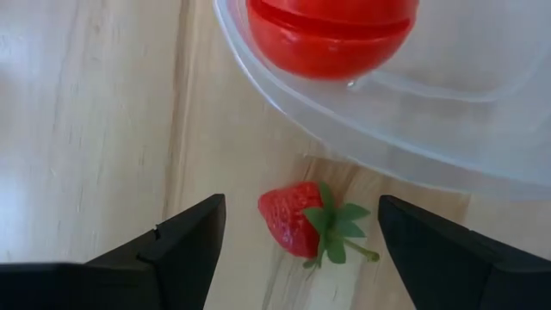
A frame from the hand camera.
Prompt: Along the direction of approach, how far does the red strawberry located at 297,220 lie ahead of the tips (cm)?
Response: 1.4 cm

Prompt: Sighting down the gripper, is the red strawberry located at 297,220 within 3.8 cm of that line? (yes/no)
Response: Yes

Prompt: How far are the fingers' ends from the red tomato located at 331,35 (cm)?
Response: 6.2 cm

